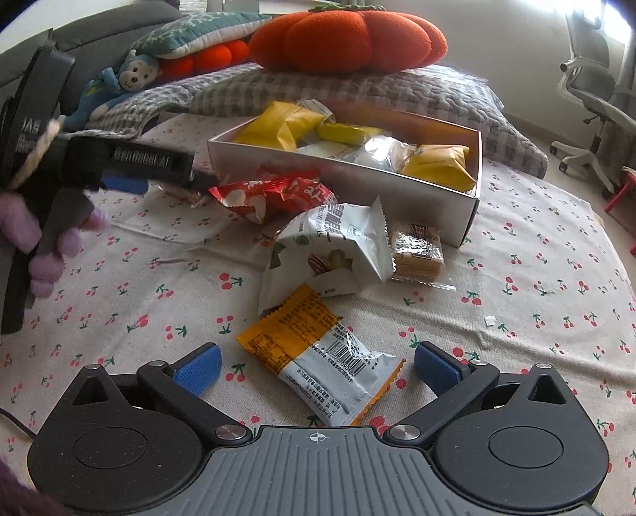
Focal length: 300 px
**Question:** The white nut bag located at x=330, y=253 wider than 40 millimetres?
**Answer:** yes

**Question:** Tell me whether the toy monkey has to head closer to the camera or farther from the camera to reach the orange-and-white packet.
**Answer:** closer

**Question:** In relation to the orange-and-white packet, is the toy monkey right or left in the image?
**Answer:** left

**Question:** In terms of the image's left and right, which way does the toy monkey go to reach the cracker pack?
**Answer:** right

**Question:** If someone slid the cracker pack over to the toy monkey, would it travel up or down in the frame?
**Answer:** up

